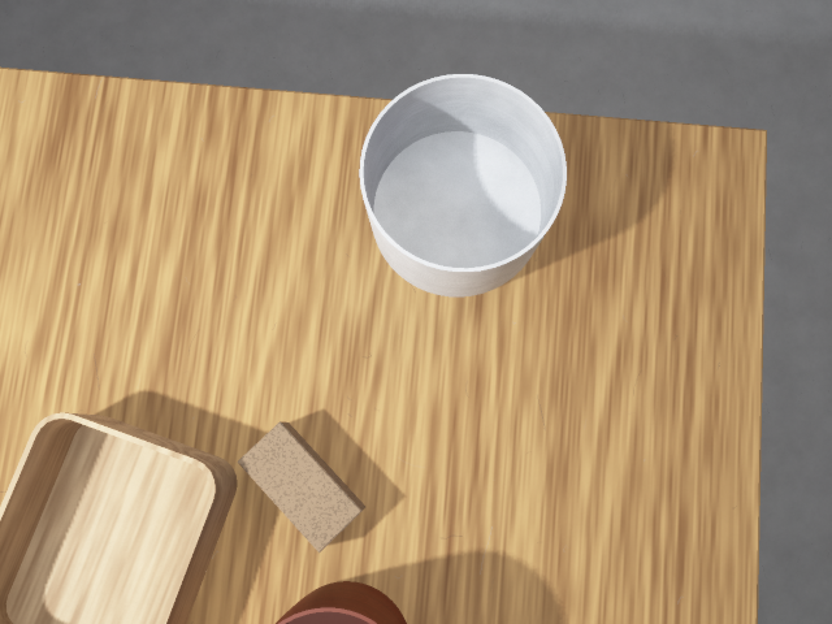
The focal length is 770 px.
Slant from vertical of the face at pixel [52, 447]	0 degrees
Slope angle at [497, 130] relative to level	89 degrees
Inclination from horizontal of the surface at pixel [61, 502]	0 degrees
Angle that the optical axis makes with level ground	81 degrees
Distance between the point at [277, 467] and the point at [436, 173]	0.22 m
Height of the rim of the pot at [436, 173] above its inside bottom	0.08 m
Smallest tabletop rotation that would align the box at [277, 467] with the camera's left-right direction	46 degrees
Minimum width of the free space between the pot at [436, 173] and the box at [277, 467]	0.12 m
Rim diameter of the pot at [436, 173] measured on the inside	0.12 m
